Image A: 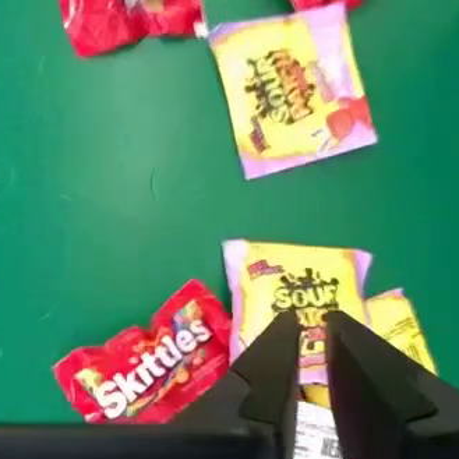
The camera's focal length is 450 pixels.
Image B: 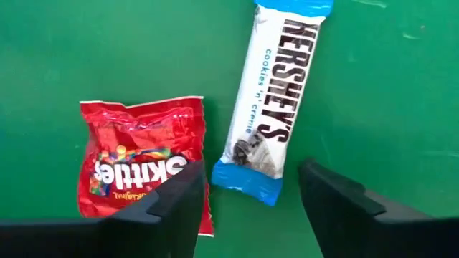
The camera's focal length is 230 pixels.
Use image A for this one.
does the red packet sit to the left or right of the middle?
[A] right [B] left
B
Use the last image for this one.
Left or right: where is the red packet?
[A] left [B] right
A
